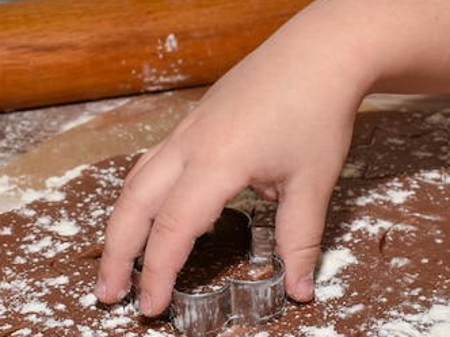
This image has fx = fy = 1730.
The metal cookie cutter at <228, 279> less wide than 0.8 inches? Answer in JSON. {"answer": false}
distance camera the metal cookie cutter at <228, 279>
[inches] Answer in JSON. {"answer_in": 21}
